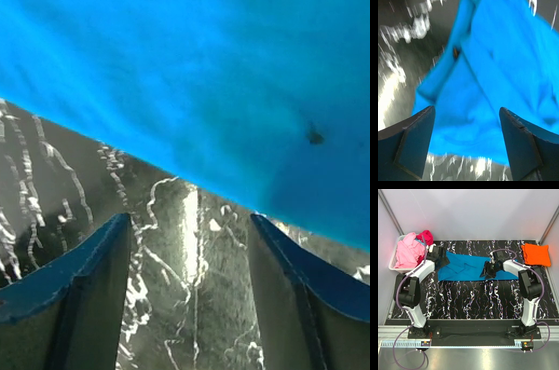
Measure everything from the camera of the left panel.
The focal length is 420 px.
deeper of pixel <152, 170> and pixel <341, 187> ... Pixel <152, 170>.
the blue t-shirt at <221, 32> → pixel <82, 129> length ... 4.0 inches.
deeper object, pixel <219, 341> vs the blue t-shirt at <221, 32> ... Pixel <219, 341>.
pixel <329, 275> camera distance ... 3.5 inches.
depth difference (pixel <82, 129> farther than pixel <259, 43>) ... 3.2 inches.
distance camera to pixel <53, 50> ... 7.8 inches.
